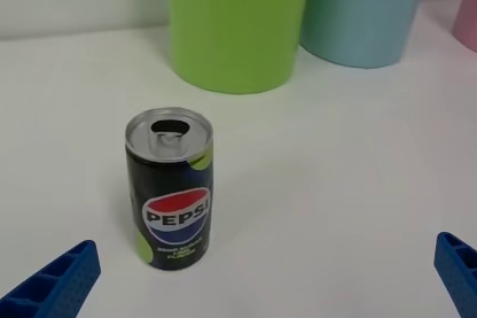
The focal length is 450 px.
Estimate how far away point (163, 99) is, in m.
0.473
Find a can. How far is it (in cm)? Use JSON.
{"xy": [170, 188], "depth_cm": 26.3}
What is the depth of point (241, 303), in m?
0.291
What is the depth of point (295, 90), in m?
0.515
